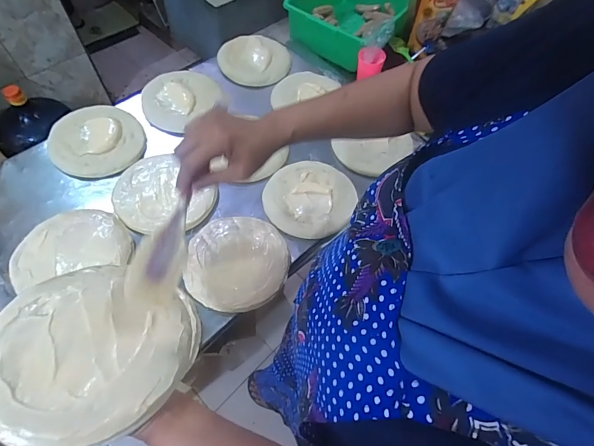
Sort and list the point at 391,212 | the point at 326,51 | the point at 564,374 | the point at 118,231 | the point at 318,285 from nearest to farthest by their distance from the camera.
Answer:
the point at 564,374
the point at 391,212
the point at 318,285
the point at 118,231
the point at 326,51

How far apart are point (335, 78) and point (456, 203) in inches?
34.32

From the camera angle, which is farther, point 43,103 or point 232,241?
point 43,103

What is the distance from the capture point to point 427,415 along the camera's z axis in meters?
0.176

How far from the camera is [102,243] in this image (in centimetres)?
64.4

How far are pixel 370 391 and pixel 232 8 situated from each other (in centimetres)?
215.3

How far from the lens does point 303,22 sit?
3.489ft

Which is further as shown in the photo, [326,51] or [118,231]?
[326,51]

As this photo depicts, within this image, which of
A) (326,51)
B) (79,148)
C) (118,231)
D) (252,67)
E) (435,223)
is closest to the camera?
(435,223)

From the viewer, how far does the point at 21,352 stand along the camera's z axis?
0.334 m

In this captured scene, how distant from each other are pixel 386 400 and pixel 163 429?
272 mm

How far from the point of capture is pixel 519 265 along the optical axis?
0.559ft

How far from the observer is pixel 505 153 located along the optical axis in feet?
0.662

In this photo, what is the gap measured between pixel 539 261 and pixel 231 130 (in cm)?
31.0

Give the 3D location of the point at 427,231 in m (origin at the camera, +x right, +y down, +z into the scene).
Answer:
(0.093, 0.006, 0.238)

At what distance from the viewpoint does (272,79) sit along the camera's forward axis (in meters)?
0.932

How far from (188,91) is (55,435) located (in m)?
0.793

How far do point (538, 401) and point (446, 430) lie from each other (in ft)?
0.166

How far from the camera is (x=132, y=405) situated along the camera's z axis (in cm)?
33.0

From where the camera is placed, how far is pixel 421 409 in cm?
18.0

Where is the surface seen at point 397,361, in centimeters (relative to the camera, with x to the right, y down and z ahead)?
(6.1, 8.3, 20.1)

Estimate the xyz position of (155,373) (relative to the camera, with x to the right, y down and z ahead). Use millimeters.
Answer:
(-151, 160, 355)

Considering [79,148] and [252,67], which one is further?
[252,67]
